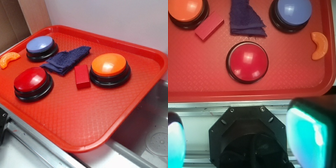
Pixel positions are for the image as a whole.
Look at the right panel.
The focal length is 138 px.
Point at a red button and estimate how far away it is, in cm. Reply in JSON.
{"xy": [247, 61], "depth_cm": 24.8}
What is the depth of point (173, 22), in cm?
26.9
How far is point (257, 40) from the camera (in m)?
0.284
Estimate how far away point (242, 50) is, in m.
0.250
